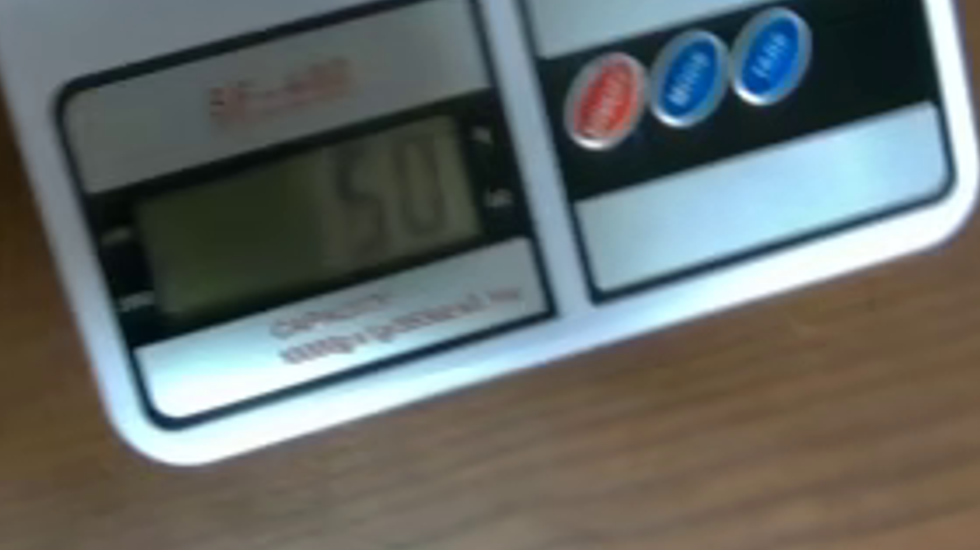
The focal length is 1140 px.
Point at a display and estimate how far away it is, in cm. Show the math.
Location: (344, 208)
Endpoints: (152, 265), (468, 174)
Span in pixels = sqrt((468 - 152)**2 + (265 - 174)**2) = 329 px
Actual span ~ 5.1 cm
Depth = focal length * actual span / span in pixels = 1140 * 5.1 / 329 = 17.7 cm
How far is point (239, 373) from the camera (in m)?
0.178
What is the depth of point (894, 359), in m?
0.207
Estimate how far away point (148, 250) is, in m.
0.174
